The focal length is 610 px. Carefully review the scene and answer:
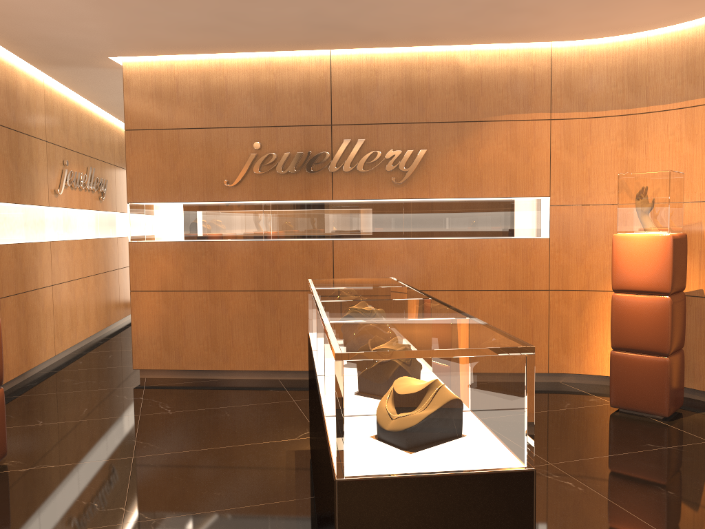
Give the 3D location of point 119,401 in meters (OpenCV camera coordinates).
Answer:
(-2.14, 1.26, 5.61)

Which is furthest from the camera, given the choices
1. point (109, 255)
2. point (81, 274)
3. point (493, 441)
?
point (109, 255)

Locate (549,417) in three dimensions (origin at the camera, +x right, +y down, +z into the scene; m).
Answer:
(1.62, 1.26, 5.03)

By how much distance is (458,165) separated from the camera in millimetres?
6032

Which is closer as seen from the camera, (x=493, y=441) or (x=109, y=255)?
(x=493, y=441)

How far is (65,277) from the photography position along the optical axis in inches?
298

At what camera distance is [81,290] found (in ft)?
26.7

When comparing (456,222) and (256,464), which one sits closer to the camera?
(256,464)

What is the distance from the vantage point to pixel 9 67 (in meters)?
6.12

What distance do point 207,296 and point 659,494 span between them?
174 inches

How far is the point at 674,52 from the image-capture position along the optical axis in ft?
17.9

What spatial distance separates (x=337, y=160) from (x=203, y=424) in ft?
9.16

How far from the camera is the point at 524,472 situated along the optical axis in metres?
1.84

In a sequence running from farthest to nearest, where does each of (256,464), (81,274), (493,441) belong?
(81,274), (256,464), (493,441)

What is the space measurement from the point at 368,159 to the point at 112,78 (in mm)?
3262

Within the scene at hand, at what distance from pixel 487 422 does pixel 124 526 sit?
235 cm

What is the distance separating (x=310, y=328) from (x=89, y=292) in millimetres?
5690

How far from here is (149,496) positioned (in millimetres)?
3626

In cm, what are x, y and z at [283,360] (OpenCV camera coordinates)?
(-71, 99, 630)

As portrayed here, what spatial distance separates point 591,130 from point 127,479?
16.4ft

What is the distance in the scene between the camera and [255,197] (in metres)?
6.22

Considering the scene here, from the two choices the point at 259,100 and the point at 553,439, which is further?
the point at 259,100

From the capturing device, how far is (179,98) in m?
6.22
